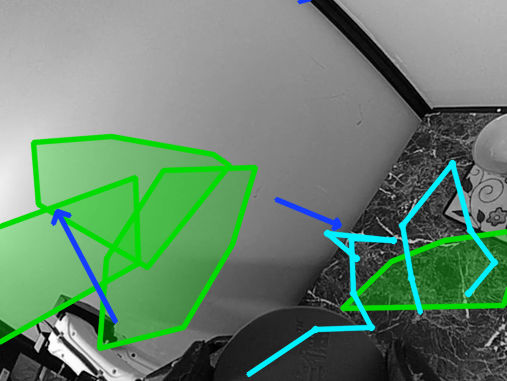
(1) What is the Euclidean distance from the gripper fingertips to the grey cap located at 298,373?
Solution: 11 millimetres
